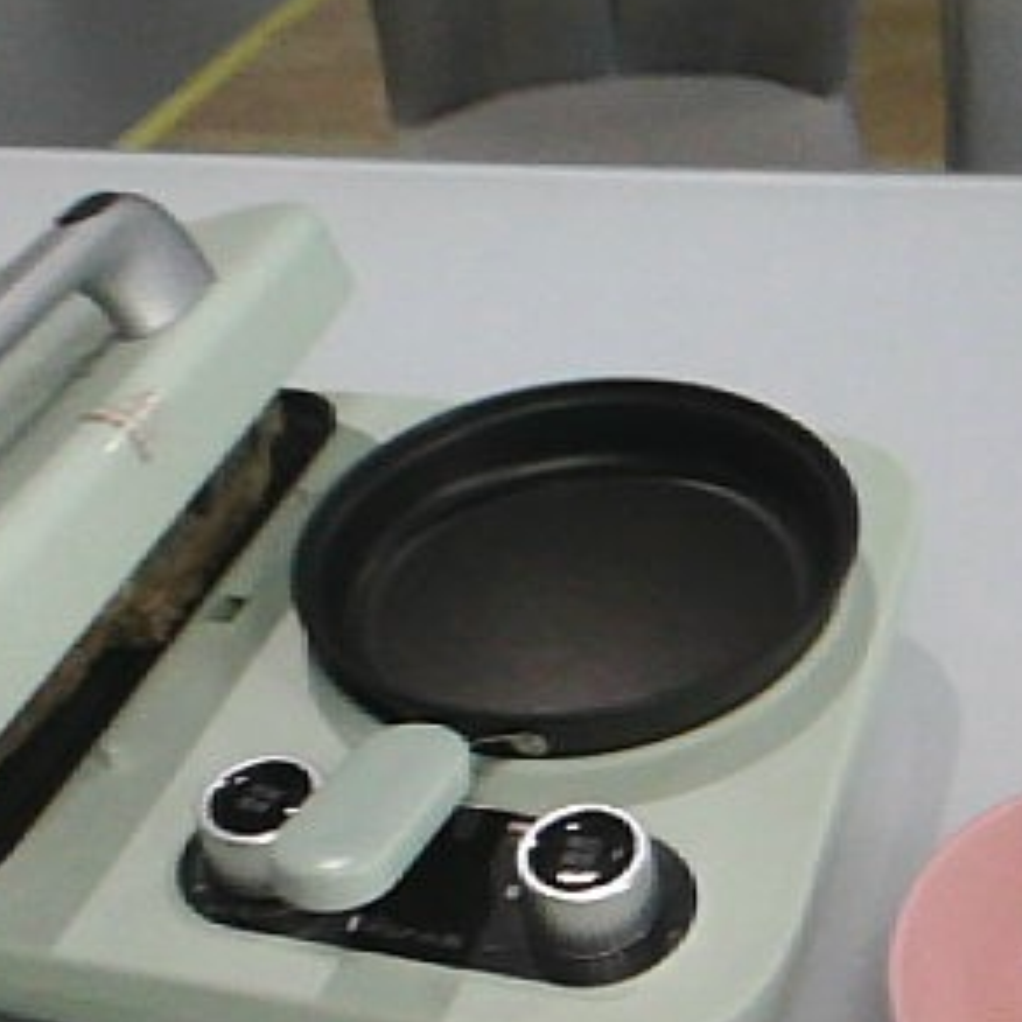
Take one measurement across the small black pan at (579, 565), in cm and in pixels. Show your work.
Actual size ≈ 16.0 cm
Edge pixels: (295, 567), (848, 567)
Size in pixels = 848 - 295 = 553 px
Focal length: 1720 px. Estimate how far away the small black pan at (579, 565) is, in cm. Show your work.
Distance = focal length · actual size / size in pixels = 1720 · 16.0 / 553 = 49.8 cm
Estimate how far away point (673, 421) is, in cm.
54.6
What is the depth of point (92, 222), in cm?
46.9
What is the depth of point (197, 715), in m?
0.48
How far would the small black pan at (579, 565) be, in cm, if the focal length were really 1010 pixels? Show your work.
Distance = focal length · actual size / size in pixels = 1010 · 16.0 / 553 = 29.2 cm
